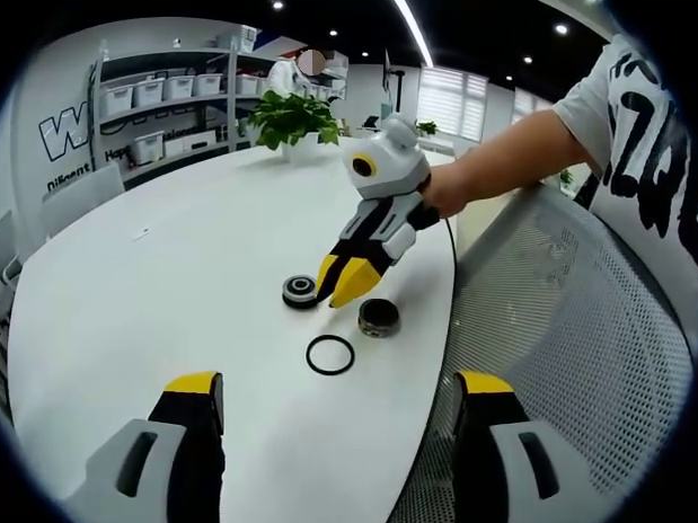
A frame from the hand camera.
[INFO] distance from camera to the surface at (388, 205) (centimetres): 24.9
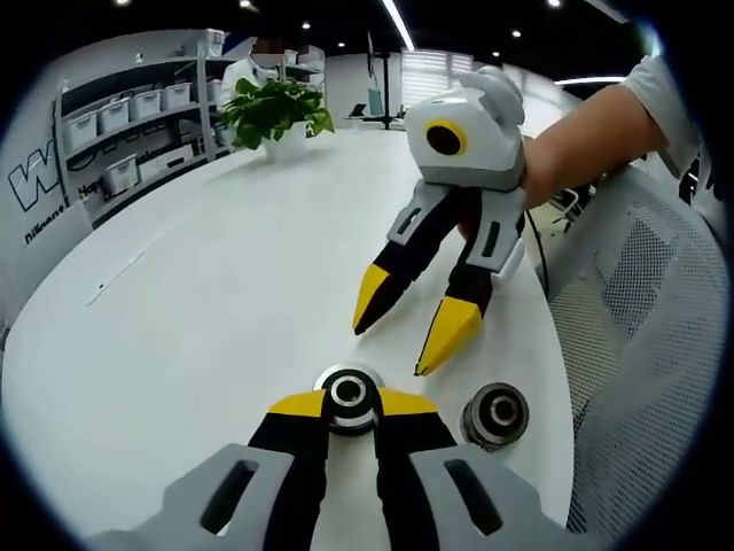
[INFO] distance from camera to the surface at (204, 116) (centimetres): 153.2
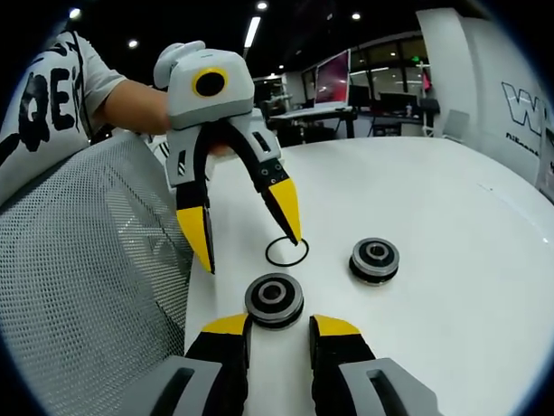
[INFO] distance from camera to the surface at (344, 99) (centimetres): 56.1
